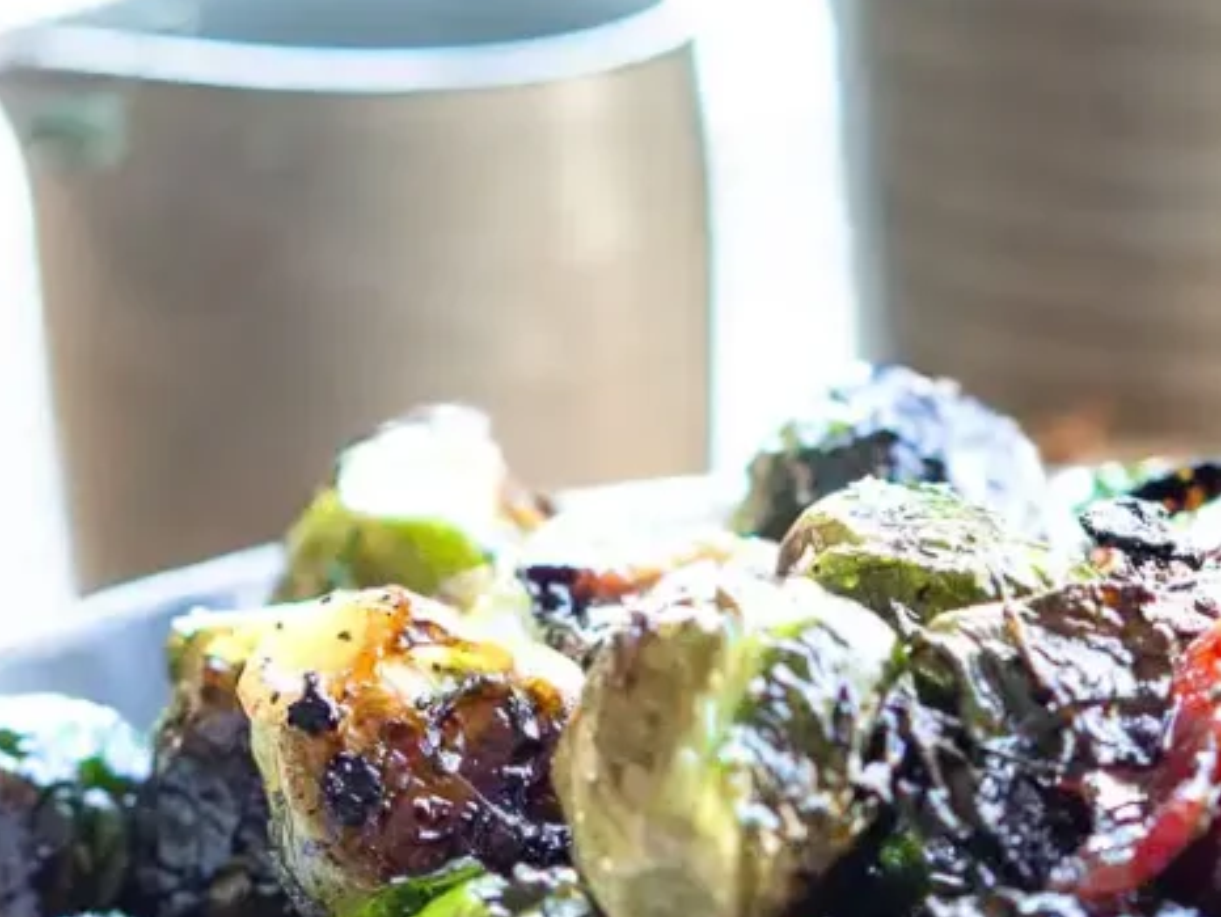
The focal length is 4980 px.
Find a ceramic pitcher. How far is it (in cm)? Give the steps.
Position in the image: (357, 231)
Opposite edges: (45, 286), (700, 174)
Size in pixels = sqrt((700 - 45)^2 + (286 - 174)^2) = 665 px
Real size ≈ 8.2 cm
Depth = focal length * real size / size in pixels = 4980 * 8.2 / 665 = 61.4 cm
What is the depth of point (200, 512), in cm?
63.3
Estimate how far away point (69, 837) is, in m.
0.487
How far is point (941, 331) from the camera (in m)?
0.723
